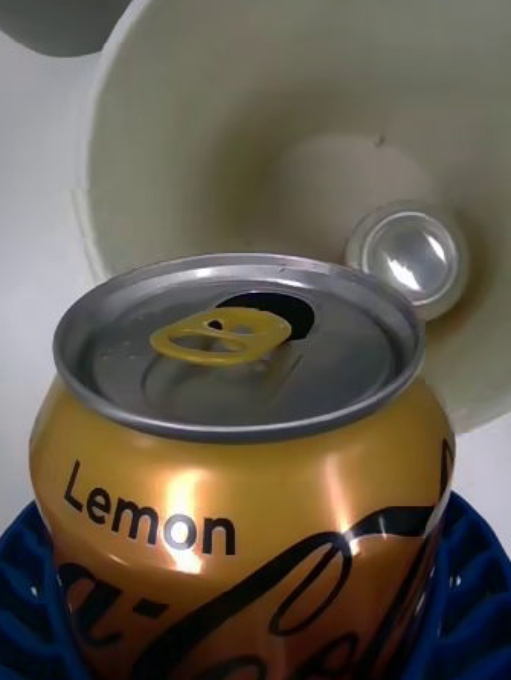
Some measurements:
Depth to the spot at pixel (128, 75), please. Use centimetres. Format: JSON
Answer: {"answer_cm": 23.1}
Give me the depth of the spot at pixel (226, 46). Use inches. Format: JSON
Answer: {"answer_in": 10.7}
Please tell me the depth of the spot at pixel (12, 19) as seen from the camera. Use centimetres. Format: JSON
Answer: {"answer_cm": 39.1}
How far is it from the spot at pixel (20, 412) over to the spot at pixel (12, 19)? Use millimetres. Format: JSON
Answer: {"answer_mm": 295}
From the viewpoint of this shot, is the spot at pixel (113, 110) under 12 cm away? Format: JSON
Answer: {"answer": false}
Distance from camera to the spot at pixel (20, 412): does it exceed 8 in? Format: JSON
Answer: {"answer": true}
